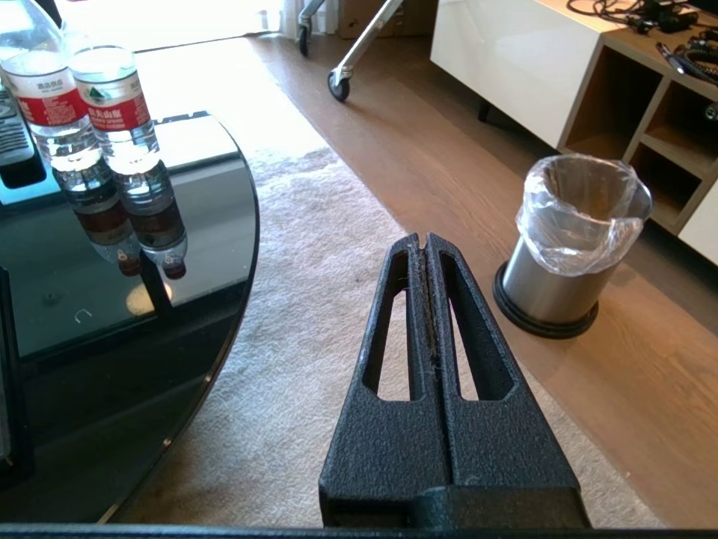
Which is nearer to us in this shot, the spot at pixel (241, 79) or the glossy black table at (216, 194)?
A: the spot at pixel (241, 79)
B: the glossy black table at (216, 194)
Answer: B
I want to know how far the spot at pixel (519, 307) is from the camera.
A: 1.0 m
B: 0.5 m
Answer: A
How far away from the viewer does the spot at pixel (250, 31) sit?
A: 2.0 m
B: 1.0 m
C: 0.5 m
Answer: A
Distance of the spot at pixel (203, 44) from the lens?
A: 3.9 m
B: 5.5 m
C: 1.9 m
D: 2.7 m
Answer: C
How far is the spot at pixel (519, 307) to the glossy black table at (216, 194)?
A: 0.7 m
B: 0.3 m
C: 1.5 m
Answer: A
